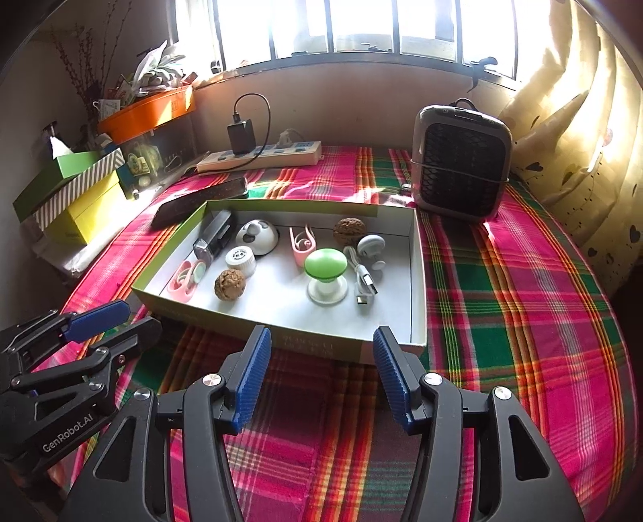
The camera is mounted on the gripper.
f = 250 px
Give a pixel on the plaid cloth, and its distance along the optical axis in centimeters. (502, 321), 16cm
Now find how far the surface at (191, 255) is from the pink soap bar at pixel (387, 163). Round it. I don't see the pink soap bar anywhere in the frame.
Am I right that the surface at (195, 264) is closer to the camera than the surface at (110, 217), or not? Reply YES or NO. YES
